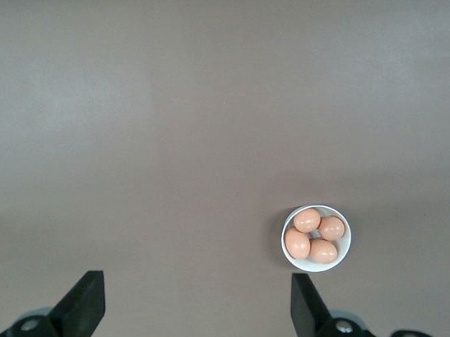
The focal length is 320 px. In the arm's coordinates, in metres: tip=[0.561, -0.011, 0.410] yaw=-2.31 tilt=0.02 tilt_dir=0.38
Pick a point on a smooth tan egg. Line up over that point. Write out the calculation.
Smooth tan egg: at (297, 241)
Spot straight below the gripper: (218, 173)
Offset right in the image ≈ 0.135 m
Offset up in the image ≈ -0.114 m
Image right, in the arm's axes = (cos(yaw), sin(yaw)) = (cos(-2.31), sin(-2.31)) = (-0.674, -0.739)
Image up, in the arm's axes = (-sin(yaw), cos(yaw)) = (0.739, -0.674)
Move = offset right × image right + offset up × image up = 0.135 × (-0.674, -0.739) + (-0.114) × (0.739, -0.674) = (-0.175, -0.023) m
Goal = tip + move = (0.561, -0.011) + (-0.175, -0.023) = (0.386, -0.034) m
Distance to move = √((-0.175)² + (-0.023)²) = 0.177 m
Lined up already (within 0.02 m)? 0.177 ≥ 0.02, so no
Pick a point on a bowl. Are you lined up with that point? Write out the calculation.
Bowl: at (306, 265)
Spot straight below the gripper: (218, 173)
Offset right in the image ≈ 0.151 m
Offset up in the image ≈ -0.156 m
Image right, in the arm's axes = (cos(yaw), sin(yaw)) = (cos(-2.31), sin(-2.31)) = (-0.674, -0.739)
Image up, in the arm's axes = (-sin(yaw), cos(yaw)) = (0.739, -0.674)
Move = offset right × image right + offset up × image up = 0.151 × (-0.674, -0.739) + (-0.156) × (0.739, -0.674) = (-0.217, -0.006) m
Goal = tip + move = (0.561, -0.011) + (-0.217, -0.006) = (0.344, -0.017) m
Distance to move = √((-0.217)² + (-0.006)²) = 0.217 m
Lined up (within 0.02 m)? 0.217 ≥ 0.02, so no
